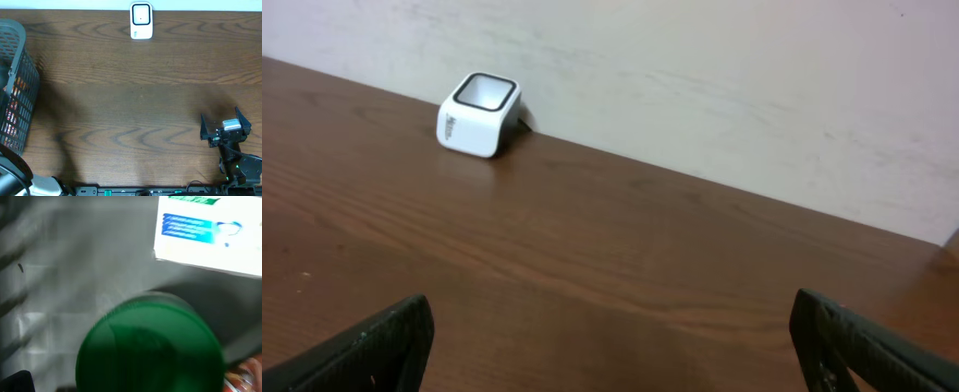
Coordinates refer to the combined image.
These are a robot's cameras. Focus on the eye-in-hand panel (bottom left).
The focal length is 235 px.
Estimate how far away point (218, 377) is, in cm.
9.9
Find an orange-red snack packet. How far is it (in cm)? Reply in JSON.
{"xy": [247, 382], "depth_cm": 16.3}
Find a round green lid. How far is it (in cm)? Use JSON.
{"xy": [149, 362], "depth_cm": 10.0}
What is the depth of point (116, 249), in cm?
18.0
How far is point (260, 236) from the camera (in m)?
0.159
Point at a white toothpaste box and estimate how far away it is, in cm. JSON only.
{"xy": [254, 235], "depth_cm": 15.9}
